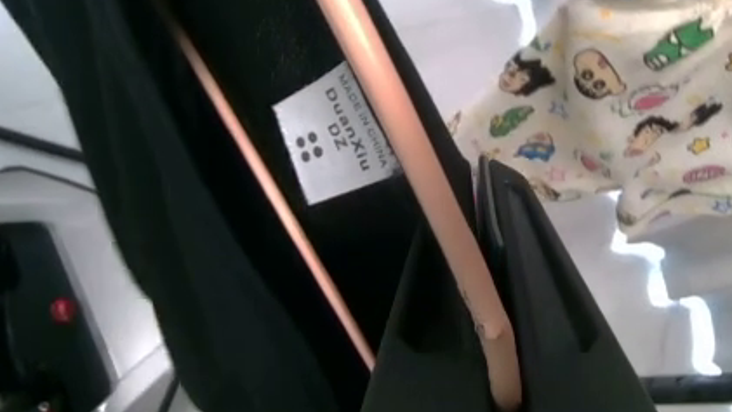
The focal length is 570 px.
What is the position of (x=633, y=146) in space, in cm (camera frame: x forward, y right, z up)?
(52.6, 26.4, 5.8)

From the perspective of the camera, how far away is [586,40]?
40.0 cm

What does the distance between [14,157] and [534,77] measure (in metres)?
0.960

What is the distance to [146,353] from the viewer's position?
0.812 metres

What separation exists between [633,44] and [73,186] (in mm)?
782

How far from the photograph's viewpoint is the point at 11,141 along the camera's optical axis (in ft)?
3.476

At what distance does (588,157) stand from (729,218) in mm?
771

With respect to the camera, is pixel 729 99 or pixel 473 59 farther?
pixel 473 59

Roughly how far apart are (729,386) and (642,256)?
87.8cm

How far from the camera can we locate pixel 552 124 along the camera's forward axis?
54.6 cm

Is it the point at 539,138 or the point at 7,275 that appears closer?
the point at 539,138

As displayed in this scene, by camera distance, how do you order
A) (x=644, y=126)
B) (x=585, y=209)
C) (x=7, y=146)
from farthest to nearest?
(x=585, y=209), (x=7, y=146), (x=644, y=126)

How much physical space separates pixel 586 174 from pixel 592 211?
2.827 ft

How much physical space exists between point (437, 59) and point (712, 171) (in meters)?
0.945

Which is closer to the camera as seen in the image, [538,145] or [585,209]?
[538,145]

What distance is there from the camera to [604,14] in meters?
0.380

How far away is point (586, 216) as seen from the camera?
1403 mm

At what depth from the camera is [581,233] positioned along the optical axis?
1.384 m

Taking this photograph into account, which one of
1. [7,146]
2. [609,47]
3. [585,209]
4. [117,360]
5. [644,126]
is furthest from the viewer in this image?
[585,209]

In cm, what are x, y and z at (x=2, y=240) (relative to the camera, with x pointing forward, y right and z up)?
(80.8, -48.7, -4.6)

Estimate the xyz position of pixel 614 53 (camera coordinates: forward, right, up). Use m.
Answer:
(0.400, 0.186, 0.115)

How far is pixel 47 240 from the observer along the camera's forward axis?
811 mm

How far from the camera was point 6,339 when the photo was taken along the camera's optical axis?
32.11 inches
